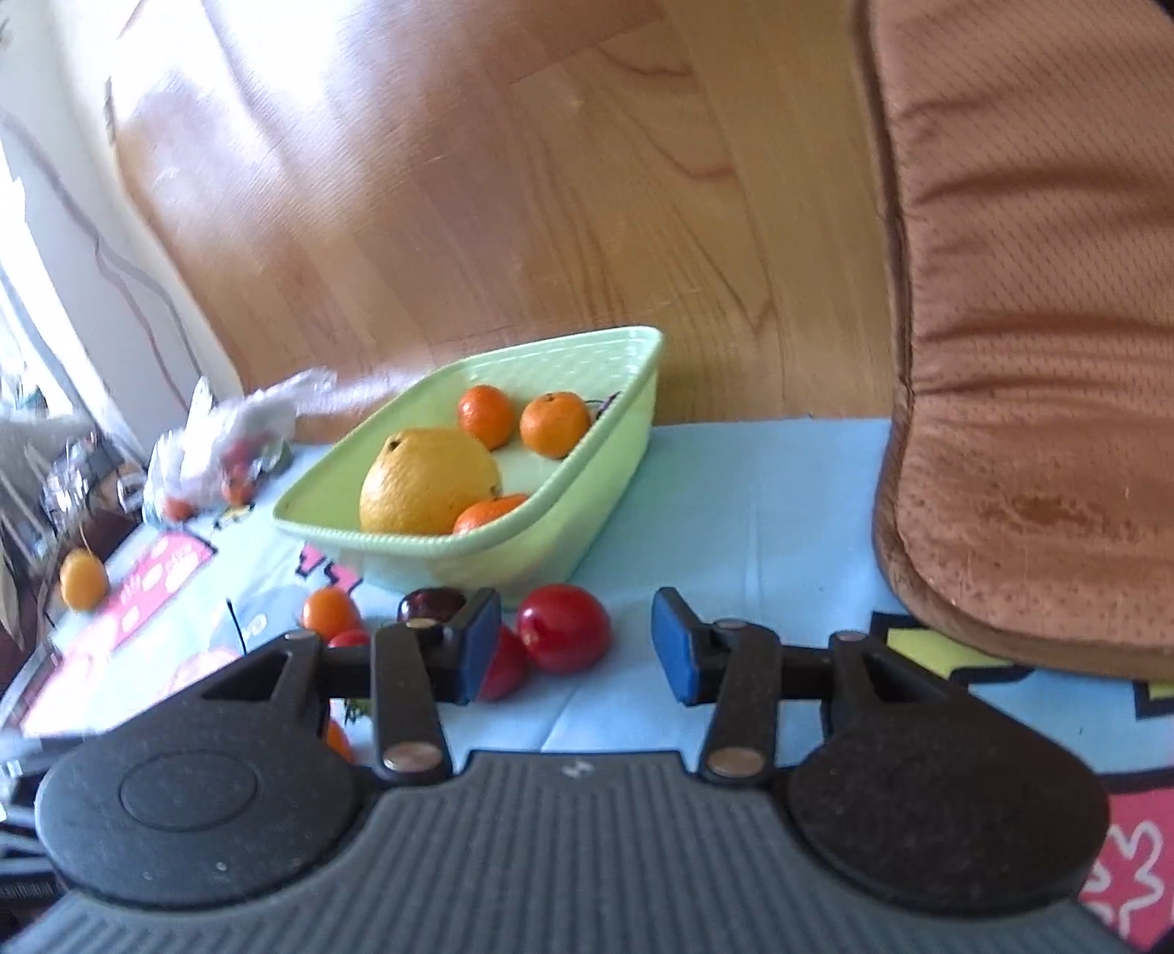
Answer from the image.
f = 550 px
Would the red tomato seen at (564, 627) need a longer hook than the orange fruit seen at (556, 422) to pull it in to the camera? No
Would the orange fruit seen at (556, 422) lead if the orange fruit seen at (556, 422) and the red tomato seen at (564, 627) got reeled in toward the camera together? No
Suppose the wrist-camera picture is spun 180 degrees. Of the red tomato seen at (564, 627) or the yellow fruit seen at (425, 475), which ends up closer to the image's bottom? The yellow fruit
